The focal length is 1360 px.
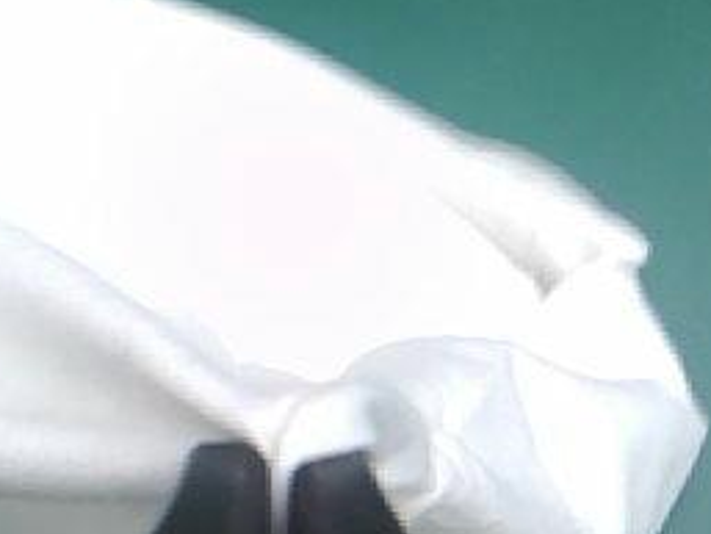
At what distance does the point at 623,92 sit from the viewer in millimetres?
361

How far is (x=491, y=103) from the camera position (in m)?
0.36

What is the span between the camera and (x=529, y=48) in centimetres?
36.9

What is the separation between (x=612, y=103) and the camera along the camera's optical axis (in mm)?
361

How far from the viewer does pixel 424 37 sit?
0.37 meters

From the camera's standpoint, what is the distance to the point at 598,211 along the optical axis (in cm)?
35.1

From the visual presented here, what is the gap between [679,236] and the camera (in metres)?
0.35

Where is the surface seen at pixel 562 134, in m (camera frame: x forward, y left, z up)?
(0.359, -0.054, 0.035)

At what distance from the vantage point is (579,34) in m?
0.37

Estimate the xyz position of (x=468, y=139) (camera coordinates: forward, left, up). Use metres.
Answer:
(0.359, -0.030, 0.033)

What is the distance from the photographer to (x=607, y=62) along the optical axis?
0.36 metres
